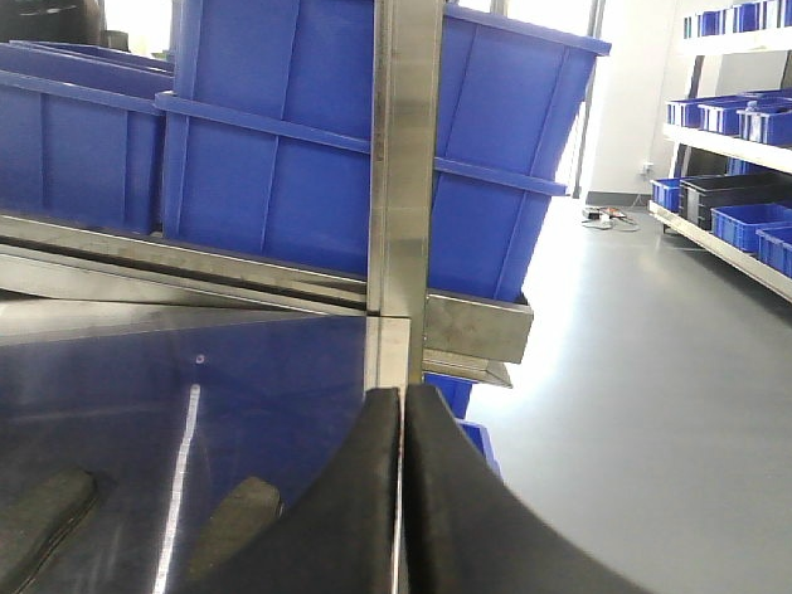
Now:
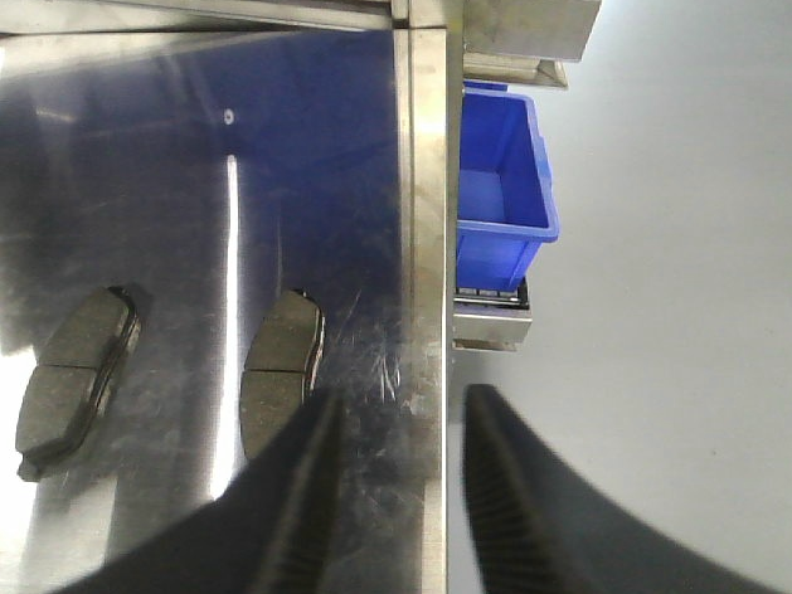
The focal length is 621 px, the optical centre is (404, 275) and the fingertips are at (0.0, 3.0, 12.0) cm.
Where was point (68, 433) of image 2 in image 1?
out of view
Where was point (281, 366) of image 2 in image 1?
[236, 536]
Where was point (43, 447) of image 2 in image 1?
out of view
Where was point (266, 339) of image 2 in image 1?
[225, 513]
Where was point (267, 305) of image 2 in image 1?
[226, 492]
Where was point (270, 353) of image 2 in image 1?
[227, 525]
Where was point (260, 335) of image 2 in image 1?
[219, 509]
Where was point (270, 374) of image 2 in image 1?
[223, 542]
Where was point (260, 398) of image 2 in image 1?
[210, 561]
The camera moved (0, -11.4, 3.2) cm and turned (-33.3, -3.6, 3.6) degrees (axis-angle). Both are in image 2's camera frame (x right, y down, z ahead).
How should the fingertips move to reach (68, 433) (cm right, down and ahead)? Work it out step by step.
Same point in image 1: out of view, so can't triangulate
Depth ≈ 31.7 cm
Right of the camera ≈ -17.0 cm
Down from the camera ≈ 8.0 cm
From the fingertips = (right, down, depth) - fingertips = (-17.0, 8.0, 31.7) - (0.0, 3.0, 12.0) = (-17.0, 5.0, 19.7) cm
Between the fingers? no
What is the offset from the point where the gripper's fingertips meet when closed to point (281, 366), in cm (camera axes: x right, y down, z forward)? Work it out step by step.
Same point in image 1: (236, 536)
Lens distortion: small
Without the rotation = (236, 536) rotated by (33.3, 3.6, -3.6) degrees = (292, 167)
Disparity in y = 167 - 366 = -199 px
Pixels from centre = 167 - 275 = -108 px
Depth = (focal length · move down - pixels from centre · move ahead) / disparity = (621 · (-11.4) - (-108) · 3.2) / (-199) = (-7079.4 - (-345.6)) / (-199) = -6733.8 / (-199) = 33.8 cm
Right of the camera = (x - centre x) · depth / focal length = (281 - 404) · 33.8 / 621 = -6.7 cm
Down from the camera = (y - centre y) · depth / focal length = (366 - 275) · 33.8 / 621 = 5.0 cm
From the fingertips = (right, down, depth) - fingertips = (-6.7, 5.0, 33.8) - (0.0, 3.0, 12.0) = (-6.7, 2.0, 21.8) cm
Between the fingers? no
